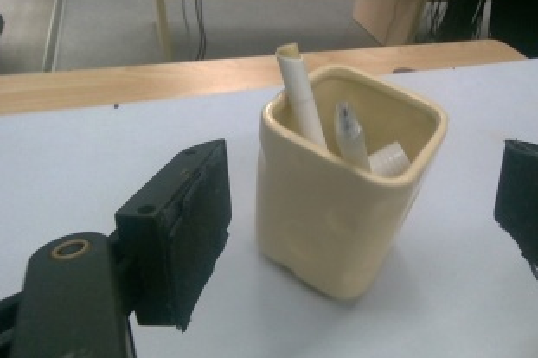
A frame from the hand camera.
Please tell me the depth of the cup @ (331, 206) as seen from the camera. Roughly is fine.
Approximately 178 millimeters
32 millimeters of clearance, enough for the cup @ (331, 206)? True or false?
False
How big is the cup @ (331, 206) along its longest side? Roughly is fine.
Approximately 124 millimeters
